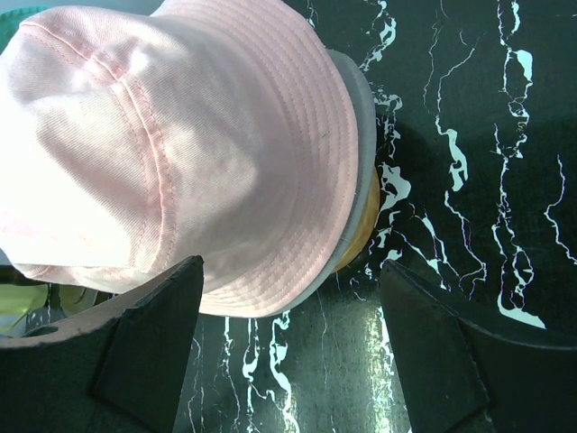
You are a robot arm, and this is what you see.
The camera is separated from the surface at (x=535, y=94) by 255 mm.
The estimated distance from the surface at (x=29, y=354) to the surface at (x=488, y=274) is 275 mm.
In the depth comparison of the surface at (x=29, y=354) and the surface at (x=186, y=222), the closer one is the surface at (x=29, y=354).
